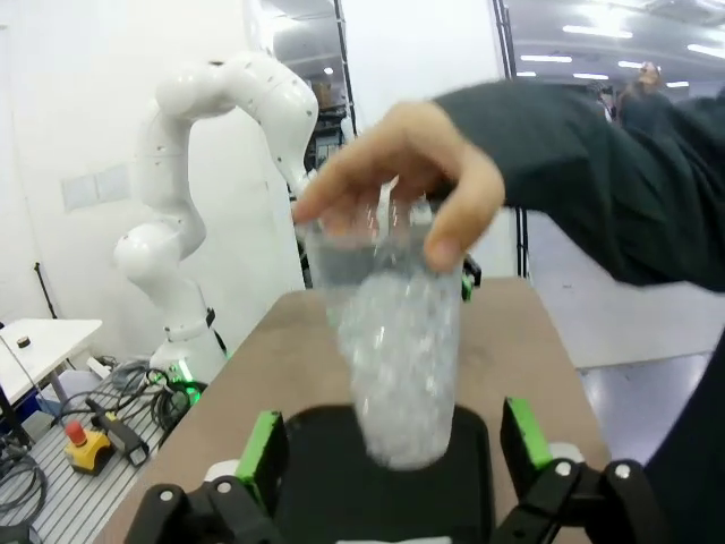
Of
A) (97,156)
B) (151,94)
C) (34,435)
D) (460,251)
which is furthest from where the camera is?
(97,156)

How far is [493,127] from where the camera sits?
7.89 inches

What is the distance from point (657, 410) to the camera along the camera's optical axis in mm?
1507

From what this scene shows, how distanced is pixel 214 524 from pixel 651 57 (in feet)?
23.174

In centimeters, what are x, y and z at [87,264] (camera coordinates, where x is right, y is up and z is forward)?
(-170.8, 11.9, 211.5)

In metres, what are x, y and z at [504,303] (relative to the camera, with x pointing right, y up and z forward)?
(0.286, -0.039, 0.784)

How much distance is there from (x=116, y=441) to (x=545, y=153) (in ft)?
2.712

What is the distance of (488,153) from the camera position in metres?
0.198

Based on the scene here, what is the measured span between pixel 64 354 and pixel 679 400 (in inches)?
98.37

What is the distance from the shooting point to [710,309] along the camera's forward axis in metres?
2.178

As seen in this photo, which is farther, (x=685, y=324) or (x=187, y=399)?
(x=685, y=324)

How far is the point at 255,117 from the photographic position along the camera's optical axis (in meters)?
0.638

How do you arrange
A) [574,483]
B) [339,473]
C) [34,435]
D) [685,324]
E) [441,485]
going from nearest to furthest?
[574,483]
[441,485]
[339,473]
[34,435]
[685,324]

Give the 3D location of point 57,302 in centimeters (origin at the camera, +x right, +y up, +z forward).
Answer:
(-215.4, -12.8, 228.6)

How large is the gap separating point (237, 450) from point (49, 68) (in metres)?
2.555

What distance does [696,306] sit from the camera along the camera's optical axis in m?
2.263

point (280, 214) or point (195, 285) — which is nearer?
point (195, 285)

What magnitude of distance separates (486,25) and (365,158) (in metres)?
2.307

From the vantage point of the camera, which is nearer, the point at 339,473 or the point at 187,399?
the point at 339,473

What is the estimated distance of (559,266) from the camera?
10.645 feet

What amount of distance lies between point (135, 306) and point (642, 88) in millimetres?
4094

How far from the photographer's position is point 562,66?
5.309 metres

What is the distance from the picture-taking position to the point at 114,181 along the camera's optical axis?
1887 mm
